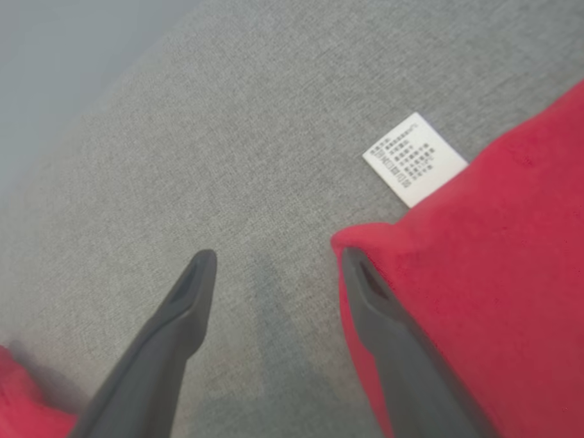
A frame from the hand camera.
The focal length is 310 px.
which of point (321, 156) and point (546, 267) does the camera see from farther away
point (321, 156)
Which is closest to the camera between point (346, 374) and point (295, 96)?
point (346, 374)
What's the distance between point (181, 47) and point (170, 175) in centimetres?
~8.6 cm
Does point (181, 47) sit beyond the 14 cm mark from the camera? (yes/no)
yes
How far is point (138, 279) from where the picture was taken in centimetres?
~14.4 cm
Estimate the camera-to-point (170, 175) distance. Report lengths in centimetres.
~15.7 cm
